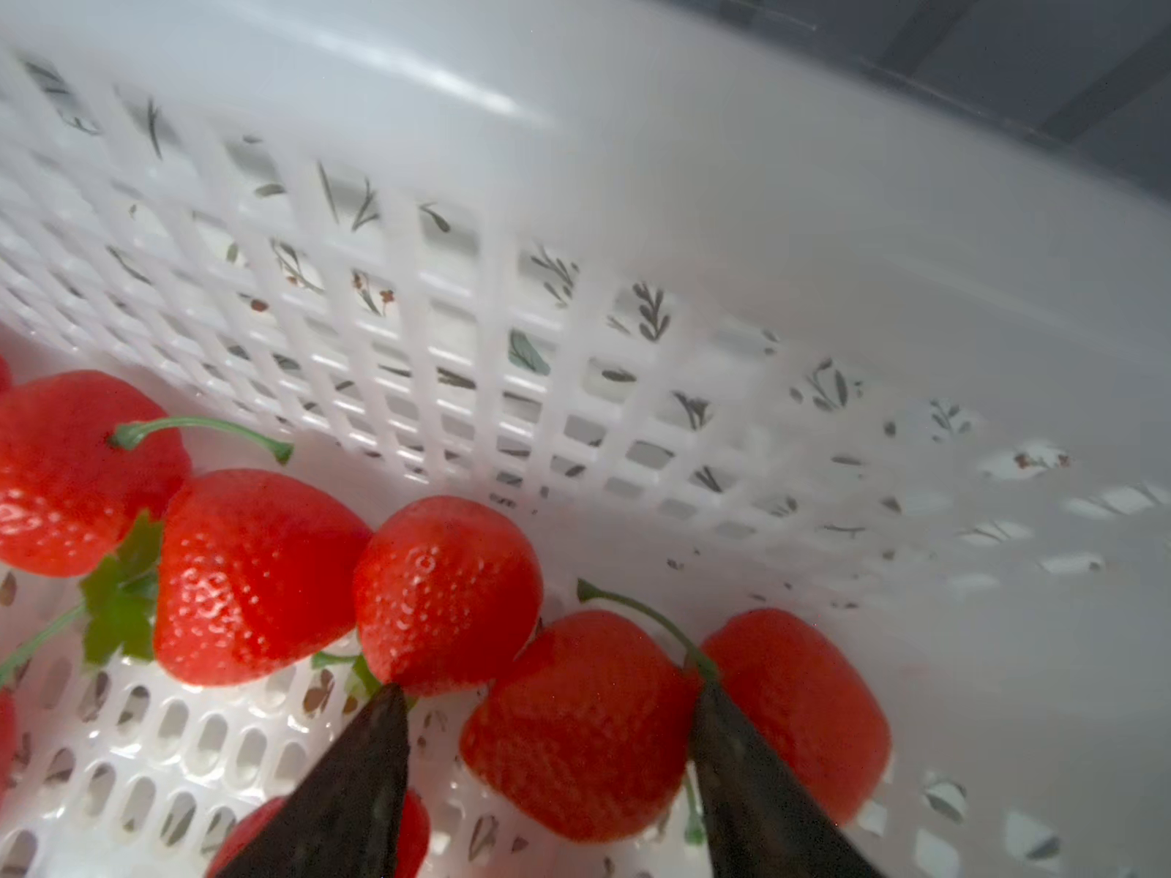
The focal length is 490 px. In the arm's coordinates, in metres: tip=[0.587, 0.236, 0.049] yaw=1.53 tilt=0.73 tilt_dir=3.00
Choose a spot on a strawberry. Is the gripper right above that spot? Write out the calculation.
Strawberry: at (575, 733)
Where the gripper would land: (559, 711)
Gap right in the picture ≈ 0.003 m
Gap up in the picture ≈ -0.003 m
Picture right, in the arm's axes = (cos(yaw), sin(yaw)) = (cos(1.53), sin(1.53)) = (0.041, 0.999)
Picture up, in the arm's axes = (-sin(yaw), cos(yaw)) = (-0.999, 0.041)
Move = gap right * picture right + gap up * picture up = 0.003 * (0.041, 0.999) + (-0.003) * (-0.999, 0.041) = (0.003, 0.003) m
Target = tip + move = (0.587, 0.236) + (0.003, 0.003) = (0.590, 0.239) m
Length of the move = sqrt(0.003^2 + 0.003^2) = 0.004 m
Lined up (within 0.02 m)? 0.004 < 0.02, so yes
